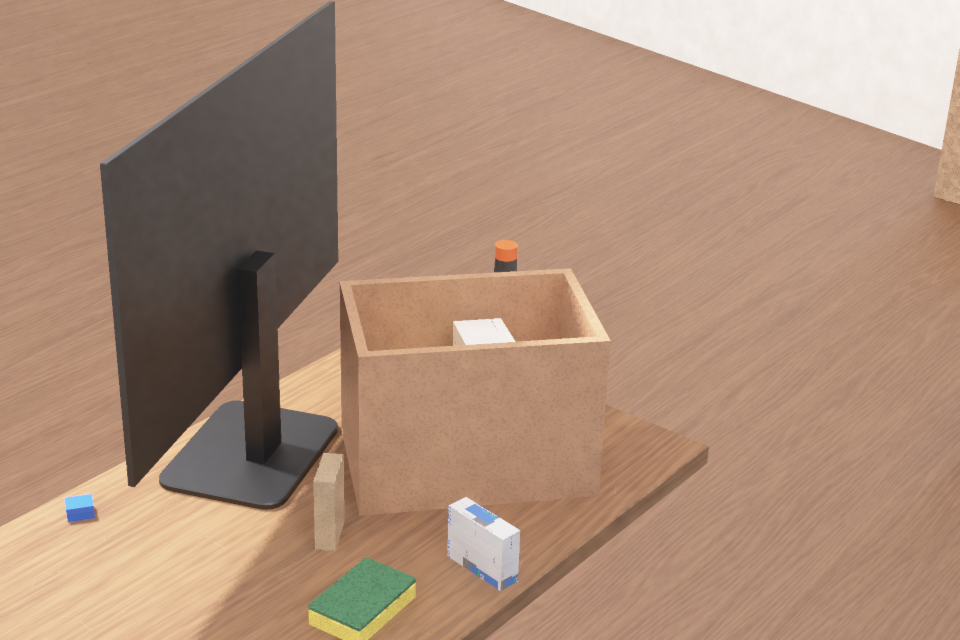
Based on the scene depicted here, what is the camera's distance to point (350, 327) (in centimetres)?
188.1

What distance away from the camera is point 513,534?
1763 millimetres

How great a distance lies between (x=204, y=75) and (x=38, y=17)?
38.20 inches

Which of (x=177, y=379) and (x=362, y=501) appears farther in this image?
(x=362, y=501)

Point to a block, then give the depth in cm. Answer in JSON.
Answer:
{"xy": [79, 507], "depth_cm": 187.9}

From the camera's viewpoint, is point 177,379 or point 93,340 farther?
point 93,340

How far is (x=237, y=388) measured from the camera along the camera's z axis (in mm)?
3599

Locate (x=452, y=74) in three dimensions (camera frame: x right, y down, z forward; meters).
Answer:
(-0.098, -0.877, 5.619)

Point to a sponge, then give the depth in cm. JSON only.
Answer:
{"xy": [362, 601], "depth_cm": 171.8}

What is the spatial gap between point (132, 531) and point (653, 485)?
64.5cm

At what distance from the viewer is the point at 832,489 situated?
10.824 feet

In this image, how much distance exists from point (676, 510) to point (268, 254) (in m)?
1.53

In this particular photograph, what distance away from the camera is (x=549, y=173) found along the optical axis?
4.81 m

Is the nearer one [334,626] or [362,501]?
[334,626]

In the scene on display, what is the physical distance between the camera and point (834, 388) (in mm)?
3681

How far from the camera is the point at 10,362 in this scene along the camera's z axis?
367.6 cm

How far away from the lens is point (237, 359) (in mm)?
1919

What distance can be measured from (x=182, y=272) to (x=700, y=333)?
234.8 centimetres

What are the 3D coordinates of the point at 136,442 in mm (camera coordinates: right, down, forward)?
(-368, 131, 1686)
